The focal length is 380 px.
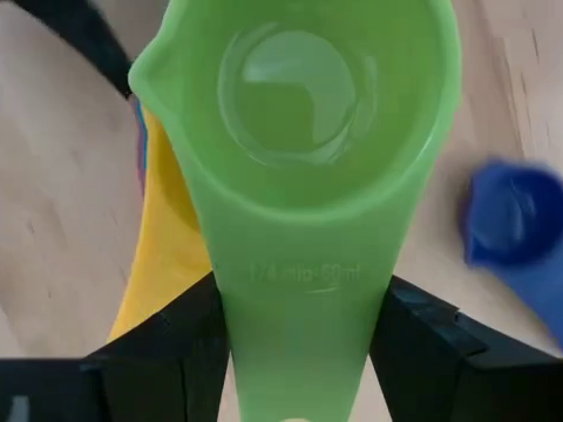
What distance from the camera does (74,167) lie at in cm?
18.3

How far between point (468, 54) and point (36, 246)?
0.241m

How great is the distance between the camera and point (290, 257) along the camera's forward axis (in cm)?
8.2

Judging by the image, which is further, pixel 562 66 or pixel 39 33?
pixel 562 66

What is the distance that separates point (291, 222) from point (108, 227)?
14.2 centimetres

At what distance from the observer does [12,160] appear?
0.588ft

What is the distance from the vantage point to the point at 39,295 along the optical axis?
0.189 m

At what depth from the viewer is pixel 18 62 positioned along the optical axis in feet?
0.570

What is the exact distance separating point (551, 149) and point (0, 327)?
1.006ft

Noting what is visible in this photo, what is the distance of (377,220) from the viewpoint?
0.265 ft

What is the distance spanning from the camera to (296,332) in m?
0.092

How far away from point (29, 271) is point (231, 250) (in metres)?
0.160

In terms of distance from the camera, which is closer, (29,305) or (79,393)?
(79,393)

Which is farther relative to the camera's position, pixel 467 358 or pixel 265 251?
pixel 265 251

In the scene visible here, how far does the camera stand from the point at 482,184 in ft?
0.598

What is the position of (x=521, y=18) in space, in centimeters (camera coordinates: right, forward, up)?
(12.2, 19.8, 9.8)

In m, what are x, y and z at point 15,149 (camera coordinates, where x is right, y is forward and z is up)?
(-0.130, 0.179, 0.030)
